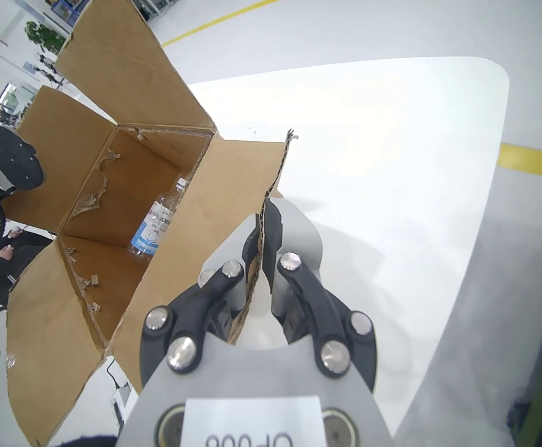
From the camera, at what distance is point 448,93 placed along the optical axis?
23.8 cm

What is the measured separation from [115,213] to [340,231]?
43.2 cm

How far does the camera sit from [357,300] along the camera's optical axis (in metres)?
0.230

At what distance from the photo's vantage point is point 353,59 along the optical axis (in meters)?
1.083

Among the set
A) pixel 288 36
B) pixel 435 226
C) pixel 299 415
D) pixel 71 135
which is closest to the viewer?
pixel 299 415

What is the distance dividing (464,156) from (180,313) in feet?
1.028

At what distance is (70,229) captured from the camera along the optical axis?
1.192 ft

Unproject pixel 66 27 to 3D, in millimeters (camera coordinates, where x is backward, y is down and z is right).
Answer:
(-3676, -3977, -4057)

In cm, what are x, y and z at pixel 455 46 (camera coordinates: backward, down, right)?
(-81.4, -79.5, 90.5)

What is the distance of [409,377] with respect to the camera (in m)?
0.184

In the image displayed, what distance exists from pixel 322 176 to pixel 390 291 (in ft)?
0.568

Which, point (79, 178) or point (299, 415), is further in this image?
point (79, 178)

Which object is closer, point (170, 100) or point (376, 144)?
point (170, 100)

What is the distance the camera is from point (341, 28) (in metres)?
1.194

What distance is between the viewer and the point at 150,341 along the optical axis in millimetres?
61

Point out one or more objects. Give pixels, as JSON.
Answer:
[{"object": "clear water bottle", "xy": [154, 222]}]

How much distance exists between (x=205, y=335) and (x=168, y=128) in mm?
266

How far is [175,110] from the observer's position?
0.215 meters
